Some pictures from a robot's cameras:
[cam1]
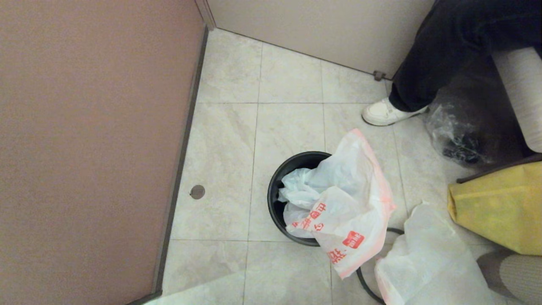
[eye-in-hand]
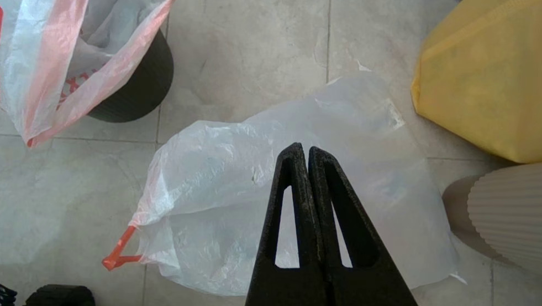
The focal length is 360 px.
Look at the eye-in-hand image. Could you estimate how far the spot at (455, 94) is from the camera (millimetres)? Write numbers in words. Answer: five hundred seventy-two millimetres
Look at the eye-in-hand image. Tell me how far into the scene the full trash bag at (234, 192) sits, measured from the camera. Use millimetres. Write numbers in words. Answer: four hundred nine millimetres
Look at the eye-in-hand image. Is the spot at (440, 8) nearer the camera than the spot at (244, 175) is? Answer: no
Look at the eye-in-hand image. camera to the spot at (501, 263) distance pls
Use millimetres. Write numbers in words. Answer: six hundred fifty-seven millimetres
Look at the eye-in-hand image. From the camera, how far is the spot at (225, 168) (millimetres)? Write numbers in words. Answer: four hundred seven millimetres
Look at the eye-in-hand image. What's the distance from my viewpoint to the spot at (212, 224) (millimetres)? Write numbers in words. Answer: four hundred thirteen millimetres
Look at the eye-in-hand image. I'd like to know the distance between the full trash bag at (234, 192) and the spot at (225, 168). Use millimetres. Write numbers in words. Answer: twenty-nine millimetres
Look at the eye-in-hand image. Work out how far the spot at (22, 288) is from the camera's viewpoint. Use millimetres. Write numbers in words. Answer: six hundred six millimetres
